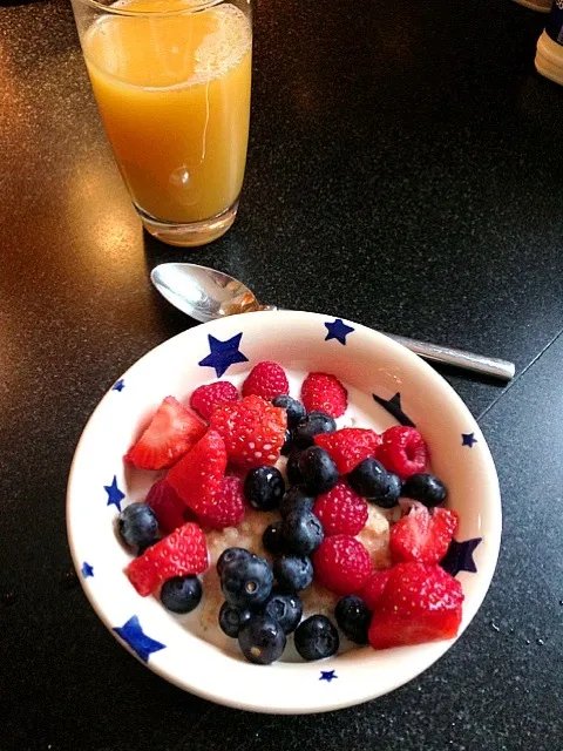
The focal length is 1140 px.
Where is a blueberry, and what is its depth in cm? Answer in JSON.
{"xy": [246, 581], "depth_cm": 40.3}
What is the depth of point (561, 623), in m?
0.461
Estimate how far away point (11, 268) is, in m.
0.575
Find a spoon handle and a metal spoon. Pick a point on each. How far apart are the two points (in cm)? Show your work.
Spoon handle: pixel (450, 354), depth ≈ 53.1 cm
Metal spoon: pixel (238, 298), depth ≈ 54.5 cm
Offset across the image ≈ 10.3 cm
Depth offset = 54.5 - 53.1 = 1.4 cm
Distance = √(offset across the image² + depth offset²) = √(10.3² + 1.4²) = 10.4 cm
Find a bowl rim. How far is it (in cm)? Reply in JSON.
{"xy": [428, 648], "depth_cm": 39.8}
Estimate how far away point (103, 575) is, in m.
0.409
